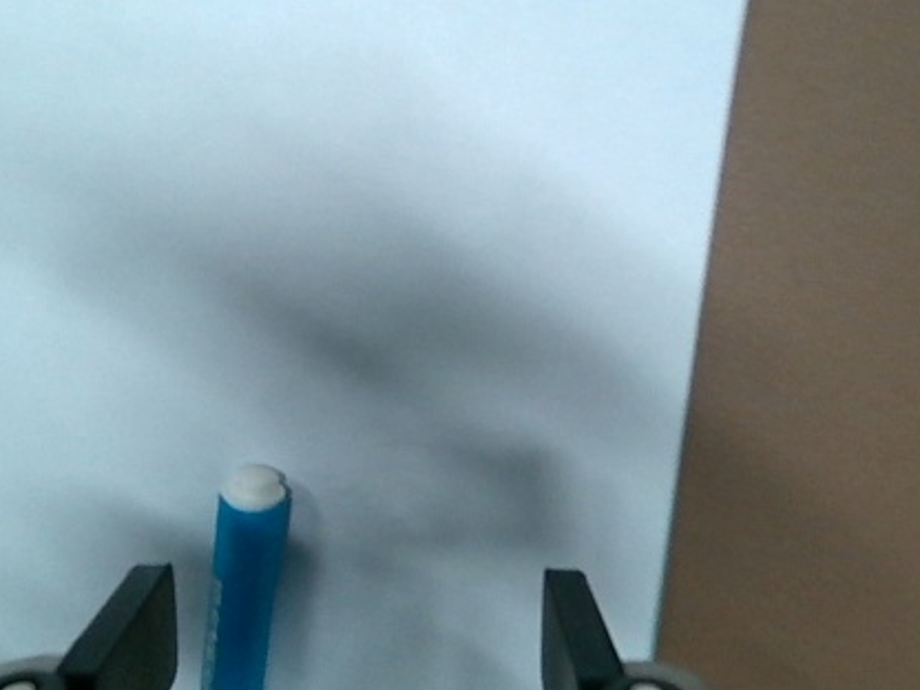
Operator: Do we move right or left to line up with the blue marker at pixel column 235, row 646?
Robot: left
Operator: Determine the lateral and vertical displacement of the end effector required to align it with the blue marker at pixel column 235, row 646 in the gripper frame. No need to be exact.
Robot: 3 centimetres to the left; 3 centimetres down
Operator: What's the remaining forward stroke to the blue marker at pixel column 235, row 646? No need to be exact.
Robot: roughly 4 centimetres
